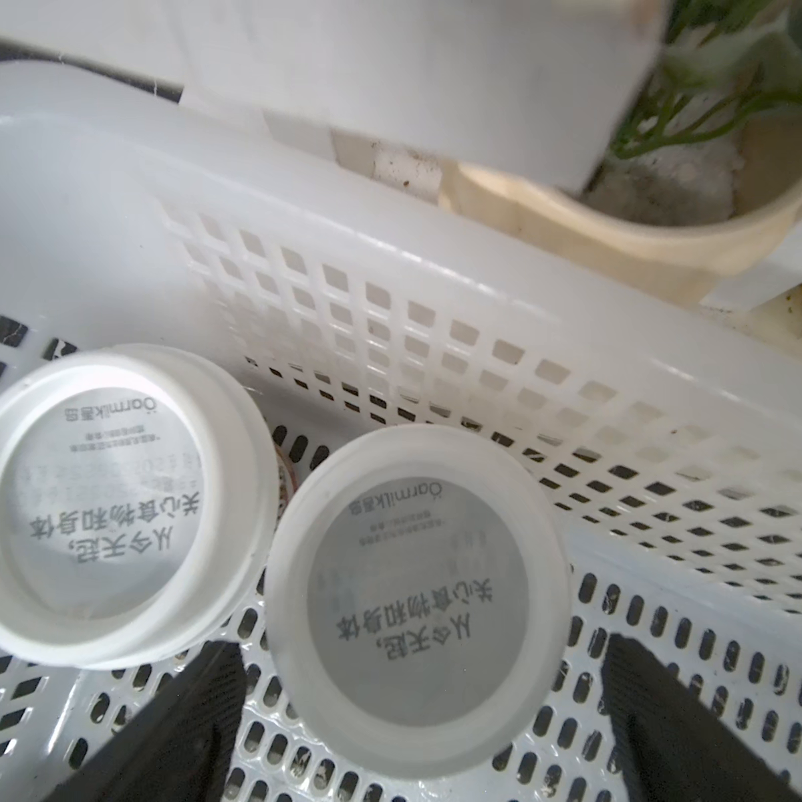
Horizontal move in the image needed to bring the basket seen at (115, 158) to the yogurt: right.
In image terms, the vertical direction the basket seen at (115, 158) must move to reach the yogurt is down.
